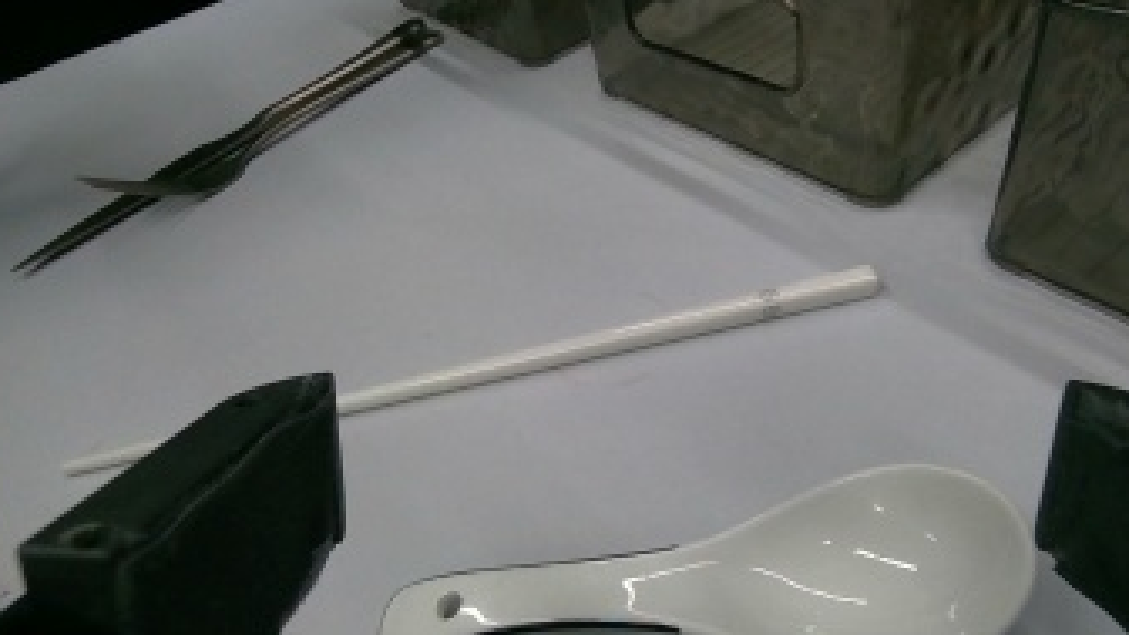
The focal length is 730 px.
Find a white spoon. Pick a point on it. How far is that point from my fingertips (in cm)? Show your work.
Where the fingertips would meet: at (671, 385), depth ≈ 11.2 cm
White spoon: at (868, 582), depth ≈ 14.5 cm
Forward = object depth − fingertip depth = 14.5 − 11.2 = 3.3 cm
Right of the fingertips ≈ 4.2 cm
Down from the fingertips ≈ 4.2 cm
Straight-line distance = √(forward² + right² + down²) = √(3.3² + 4.2² + 4.2²) = 6.8 cm
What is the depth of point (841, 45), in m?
0.210
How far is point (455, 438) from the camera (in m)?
0.201
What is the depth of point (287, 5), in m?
0.479
